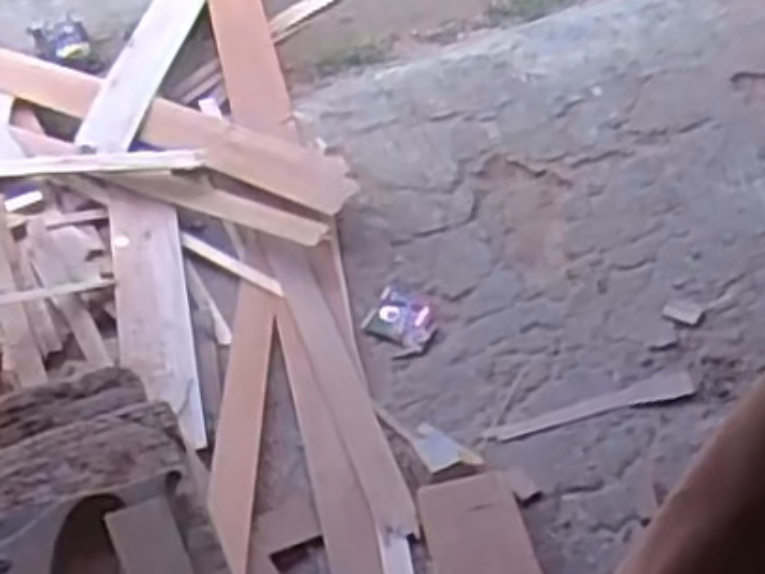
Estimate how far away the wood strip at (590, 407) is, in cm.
168.6
